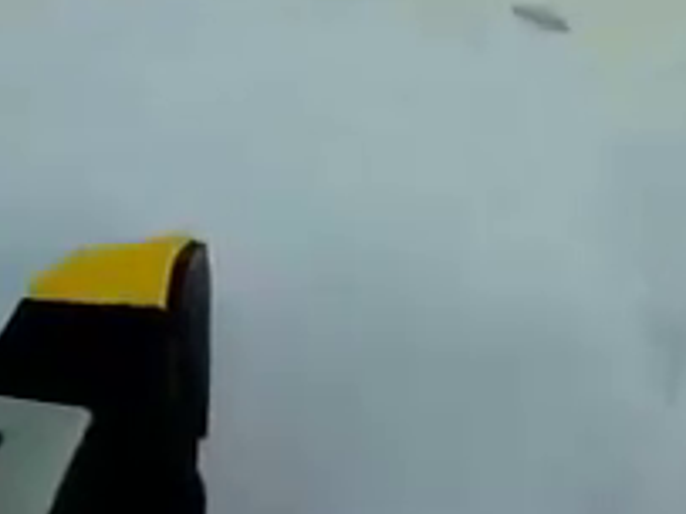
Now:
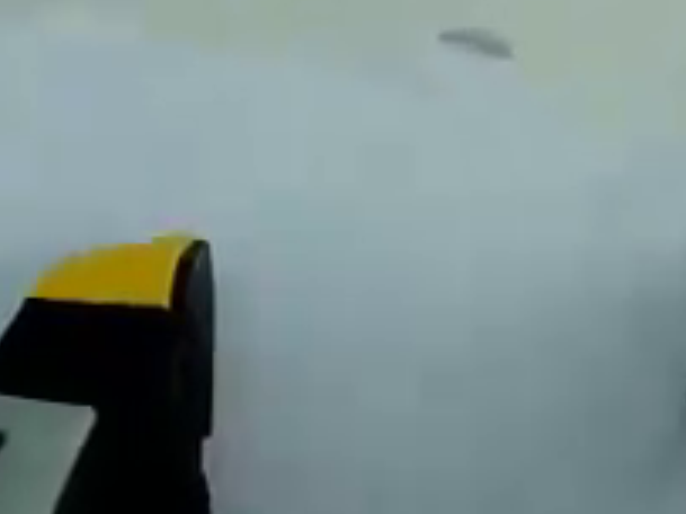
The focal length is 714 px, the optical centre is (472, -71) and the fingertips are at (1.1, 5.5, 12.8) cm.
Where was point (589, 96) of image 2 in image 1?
[617, 82]
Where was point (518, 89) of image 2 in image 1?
[556, 69]
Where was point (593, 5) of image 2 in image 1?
[626, 0]
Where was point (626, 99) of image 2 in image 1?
[649, 89]
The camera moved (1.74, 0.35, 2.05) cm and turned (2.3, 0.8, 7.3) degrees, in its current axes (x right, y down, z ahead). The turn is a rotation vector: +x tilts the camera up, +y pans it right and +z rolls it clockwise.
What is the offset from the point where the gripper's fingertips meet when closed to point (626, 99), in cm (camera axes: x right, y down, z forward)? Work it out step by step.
Same point in image 1: (649, 89)
Lens distortion: too large to triangulate
Estimated depth ≈ 17.3 cm
Right of the camera ≈ 3.9 cm
Down from the camera ≈ 4.3 cm
From the fingertips = (right, down, depth) - fingertips = (3.9, 4.3, 17.3) - (1.1, 5.5, 12.8) = (2.8, -1.2, 4.5) cm
Is that point where the fingertips would close? no
